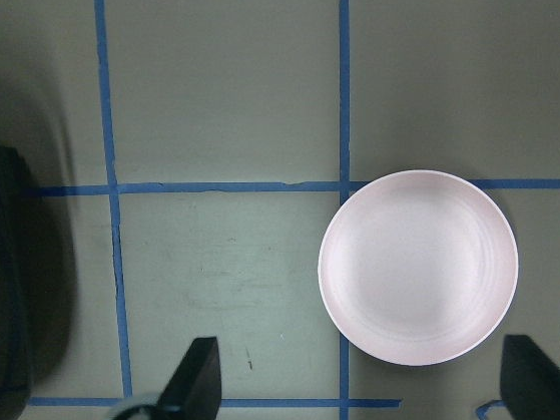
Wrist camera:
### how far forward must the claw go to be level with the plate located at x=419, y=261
31.8 cm

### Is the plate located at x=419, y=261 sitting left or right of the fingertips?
right

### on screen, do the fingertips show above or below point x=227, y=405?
above

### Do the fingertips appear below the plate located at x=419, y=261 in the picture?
yes

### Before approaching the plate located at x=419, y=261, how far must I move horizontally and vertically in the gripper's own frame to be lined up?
7.7 cm right and 5.4 cm down

